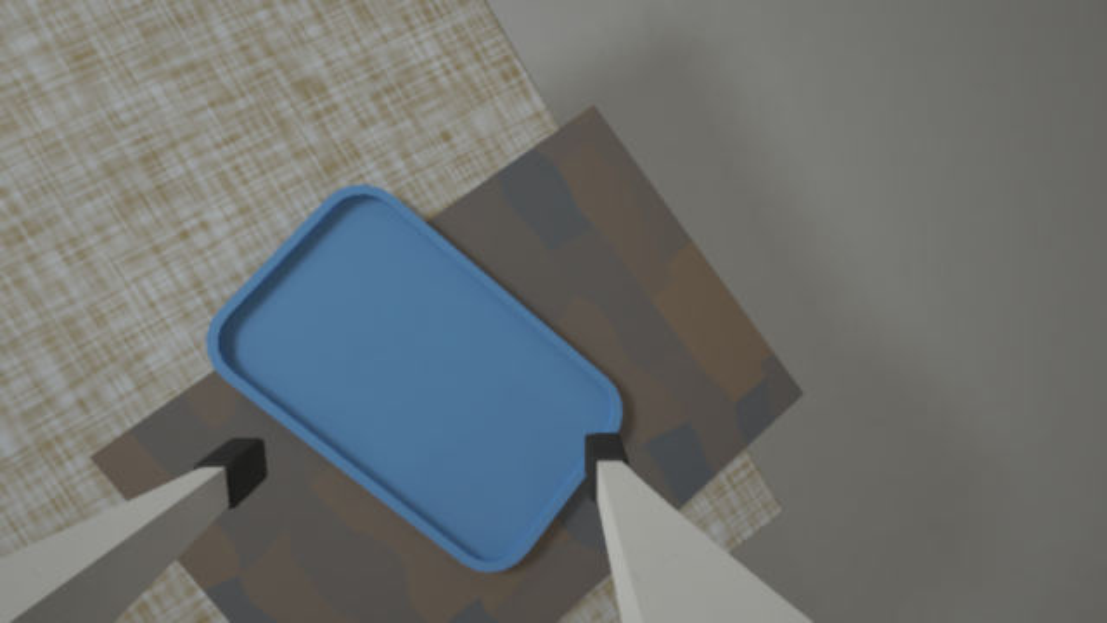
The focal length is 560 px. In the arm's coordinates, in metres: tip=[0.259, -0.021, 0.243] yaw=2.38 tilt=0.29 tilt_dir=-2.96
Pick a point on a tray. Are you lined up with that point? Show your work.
Tray: at (415, 376)
Where the gripper would land: (434, 387)
Offset right in the image ~ -0.013 m
Offset up in the image ~ 0.007 m
Image right, in the arm's axes = (cos(yaw), sin(yaw)) = (cos(2.38), sin(2.38)) = (-0.724, 0.690)
Image up, in the arm's axes = (-sin(yaw), cos(yaw)) = (-0.690, -0.724)
Move = offset right * image right + offset up * image up = -0.013 * (-0.724, 0.690) + 0.007 * (-0.690, -0.724) = (0.005, -0.014) m
New position = tip + move = (0.259, -0.021) + (0.005, -0.014) = (0.264, -0.035) m
Length of the move = sqrt(0.005**2 + (-0.014)**2) = 0.015 m
Lined up (within 0.02 m)? 0.015 < 0.02, so yes
